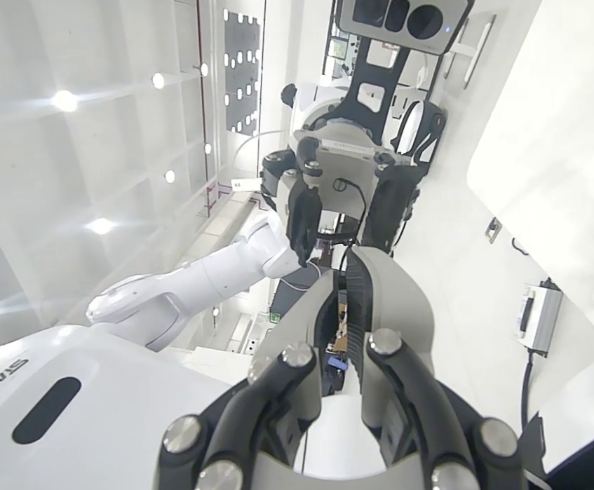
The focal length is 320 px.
- greater camera distance (the spot at pixel (221, 337), the spot at pixel (562, 61)): spot at pixel (221, 337)
- the spot at pixel (199, 55) camera depth (m): 6.99
- nearer item, the spot at pixel (19, 17) vs the spot at pixel (212, 158): spot at pixel (19, 17)
- d(the spot at pixel (221, 337), the spot at pixel (453, 86)) (m): 5.91
- the spot at pixel (453, 86) depth (from camera) (m): 2.74
- measured distance the spot at pixel (19, 17) to the spot at pixel (212, 158) (m): 3.76
- the spot at pixel (169, 50) camera depth (m): 6.23
